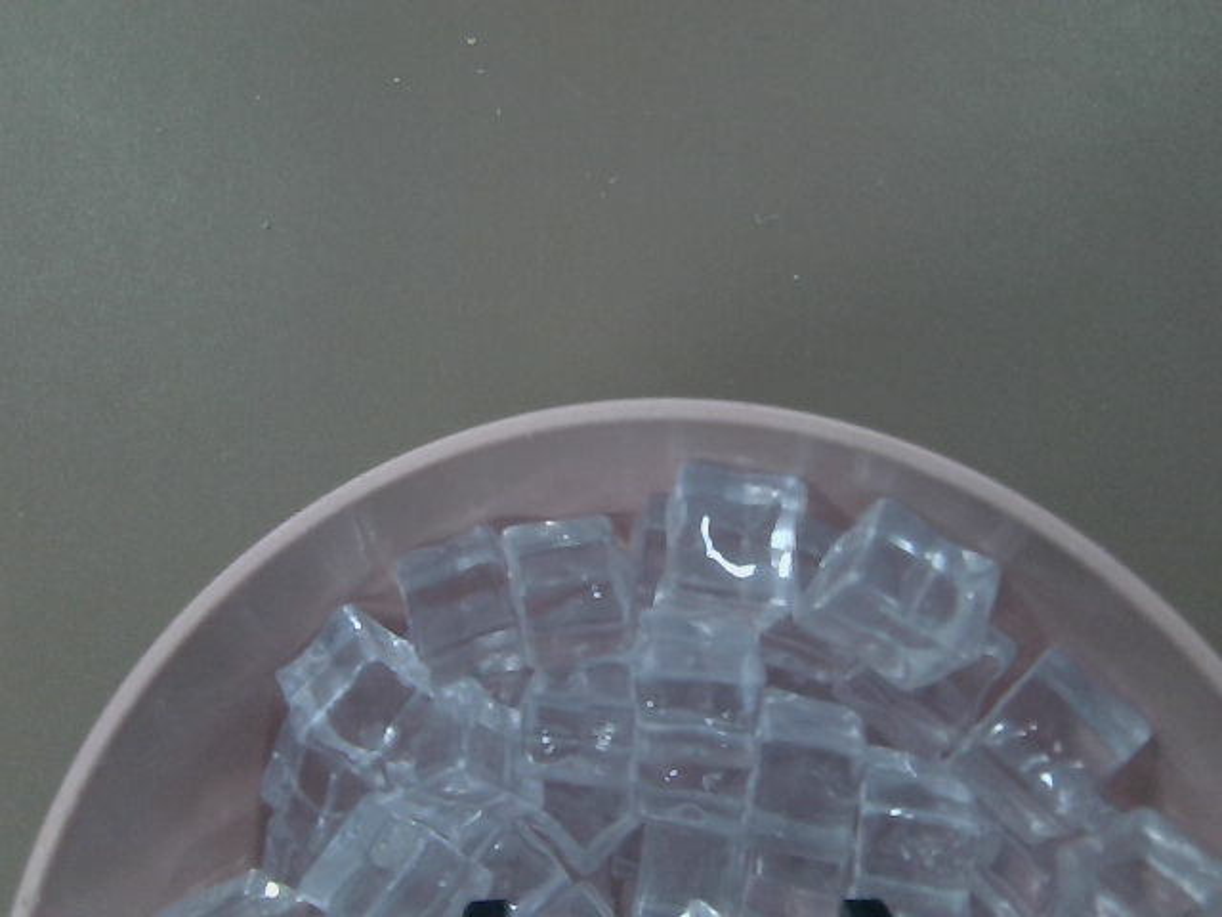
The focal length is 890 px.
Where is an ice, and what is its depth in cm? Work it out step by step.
Position in the image: (902, 597)
Endpoints: (829, 552), (981, 645)
Size in pixels = sqrt((981 - 829)**2 + (645 - 552)**2) = 178 px
Real size ~ 3.1 cm
Depth = focal length * real size / size in pixels = 890 * 3.1 / 178 = 15.5 cm
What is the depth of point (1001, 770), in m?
0.160
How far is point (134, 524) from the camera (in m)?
0.246
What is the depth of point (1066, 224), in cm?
23.7
